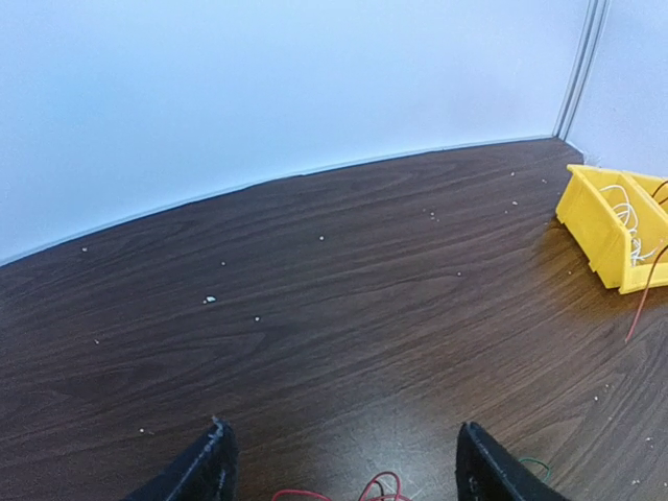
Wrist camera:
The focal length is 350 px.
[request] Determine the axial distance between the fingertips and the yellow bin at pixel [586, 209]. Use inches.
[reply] 12.0
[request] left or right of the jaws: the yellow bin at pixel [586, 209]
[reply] right
